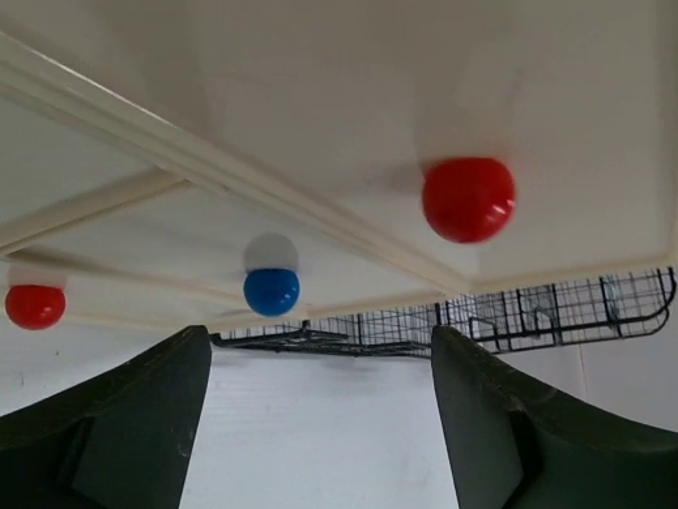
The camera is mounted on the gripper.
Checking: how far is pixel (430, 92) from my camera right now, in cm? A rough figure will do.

8

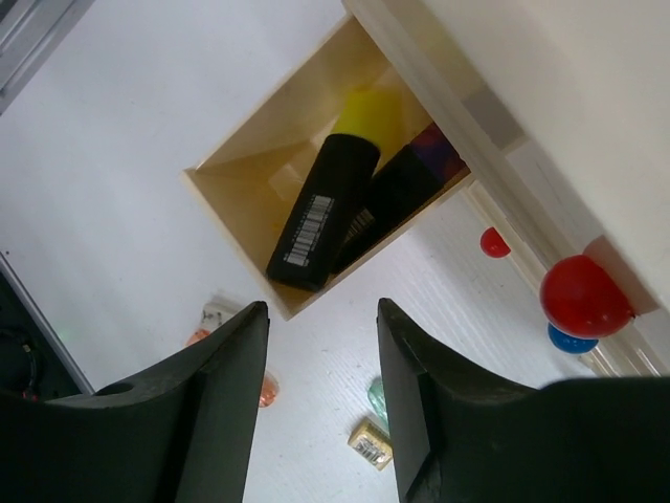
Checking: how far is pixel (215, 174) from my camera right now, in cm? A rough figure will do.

18

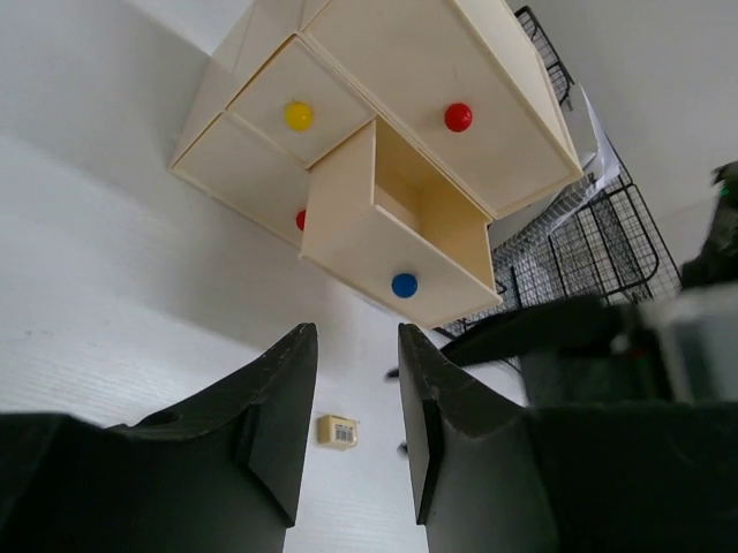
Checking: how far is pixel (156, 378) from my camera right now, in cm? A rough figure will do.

29

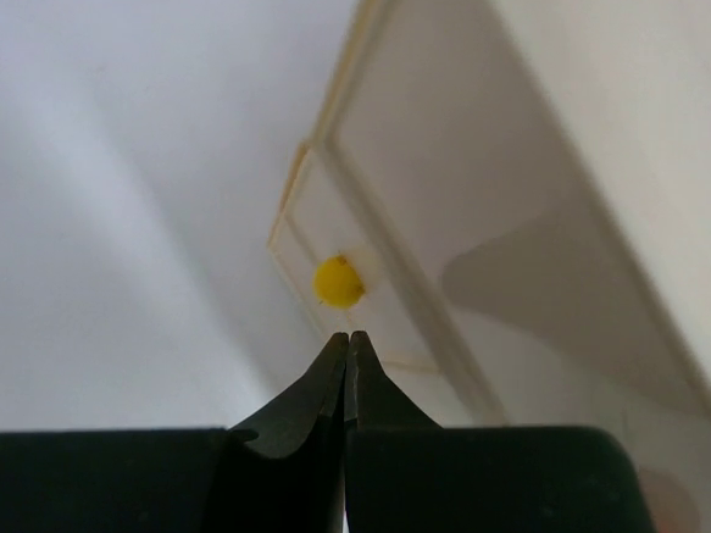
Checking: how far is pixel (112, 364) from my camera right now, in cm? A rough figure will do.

26

